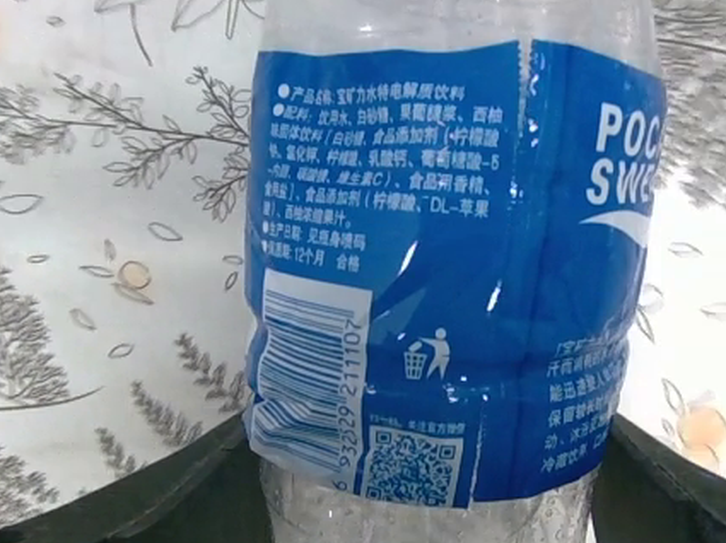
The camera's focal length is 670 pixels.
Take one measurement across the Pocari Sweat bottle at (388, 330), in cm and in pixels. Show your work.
True span: about 5.7 cm
Edge pixels: (259, 328), (624, 336)
Span in pixels = sqrt((624 - 259)^2 + (336 - 328)^2) = 365 px
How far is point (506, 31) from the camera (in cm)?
8.9
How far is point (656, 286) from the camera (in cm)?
17.2
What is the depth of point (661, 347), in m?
0.177
